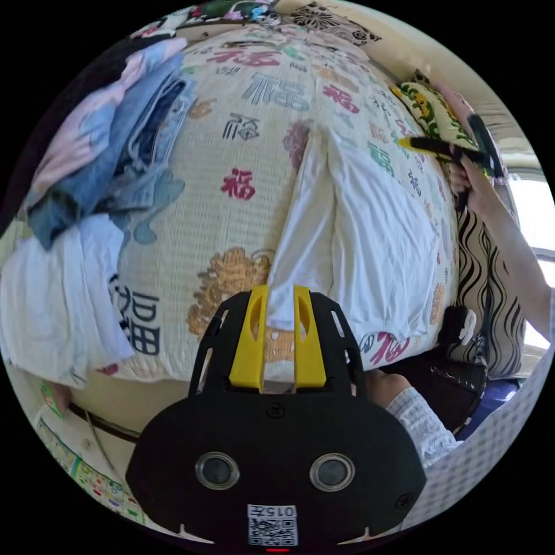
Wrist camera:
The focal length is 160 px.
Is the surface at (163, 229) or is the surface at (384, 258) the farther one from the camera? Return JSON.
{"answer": "surface at (384, 258)"}
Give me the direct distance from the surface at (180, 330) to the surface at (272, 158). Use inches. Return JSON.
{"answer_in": 11}
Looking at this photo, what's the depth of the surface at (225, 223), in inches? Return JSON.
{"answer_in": 7}
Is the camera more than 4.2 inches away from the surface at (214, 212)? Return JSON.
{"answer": true}
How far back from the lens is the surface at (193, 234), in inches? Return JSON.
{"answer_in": 7}
